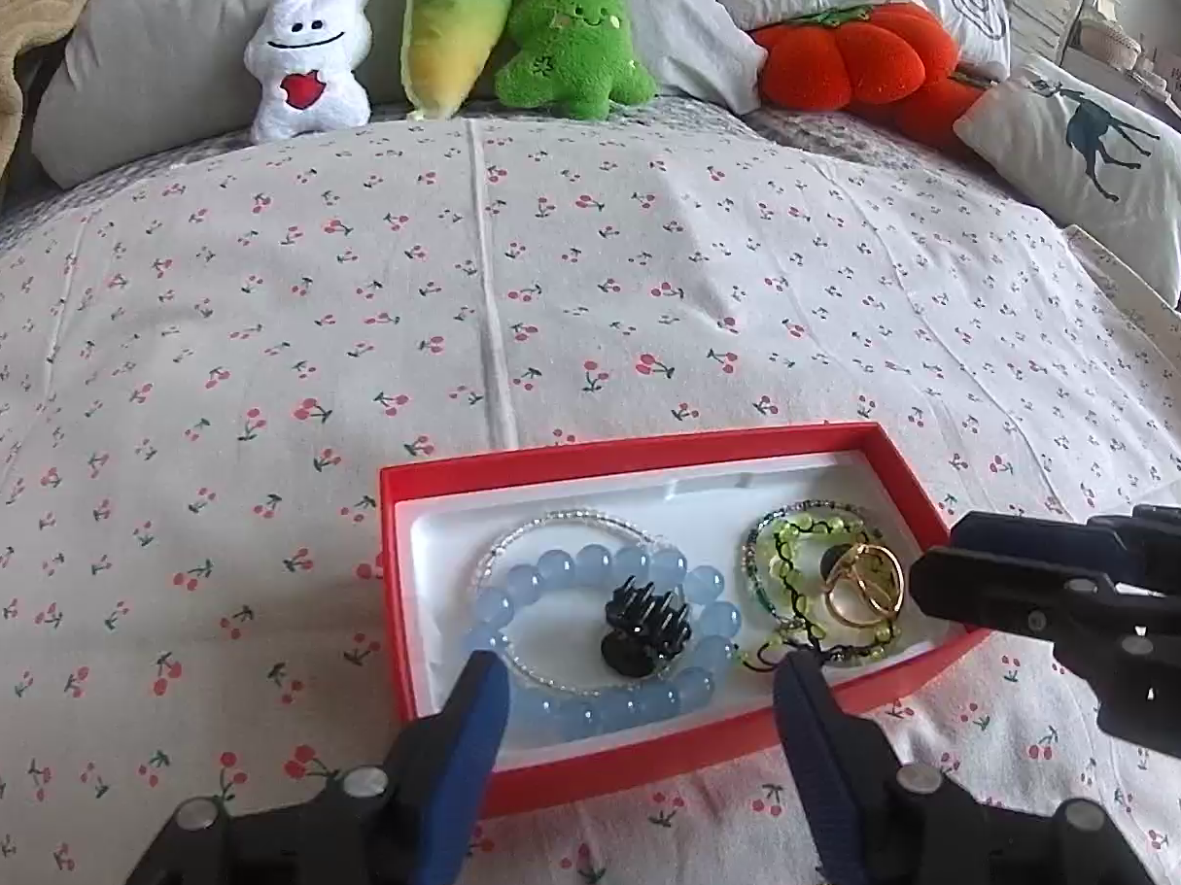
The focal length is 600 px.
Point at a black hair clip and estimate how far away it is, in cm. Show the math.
Location: (649, 630)
Edge pixels: (605, 615), (683, 648)
Size in pixels = sqrt((683 - 605)^2 + (648 - 615)^2) = 85 px
Actual size ≈ 2.3 cm
Distance = focal length * actual size / size in pixels = 600 * 2.3 / 85 = 16.2 cm
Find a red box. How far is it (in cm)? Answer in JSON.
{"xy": [627, 765], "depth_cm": 14.3}
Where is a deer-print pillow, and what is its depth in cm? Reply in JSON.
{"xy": [1087, 156], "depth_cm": 52.6}
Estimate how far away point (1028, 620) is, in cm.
11.6
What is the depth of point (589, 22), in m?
0.417
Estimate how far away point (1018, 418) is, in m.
0.323
